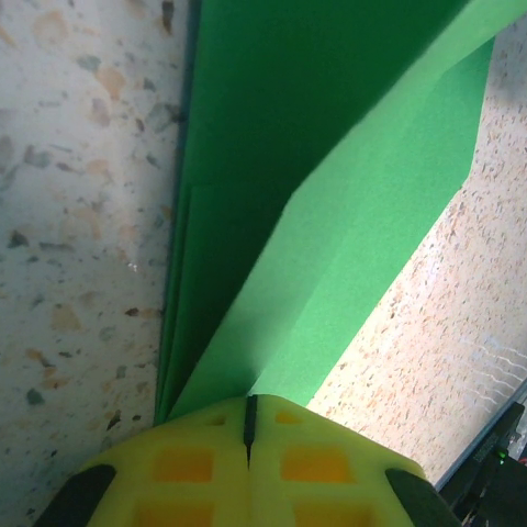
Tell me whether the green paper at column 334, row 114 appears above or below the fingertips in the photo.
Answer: above
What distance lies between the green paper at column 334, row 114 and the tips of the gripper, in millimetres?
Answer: 66
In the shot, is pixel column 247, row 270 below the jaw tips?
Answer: no
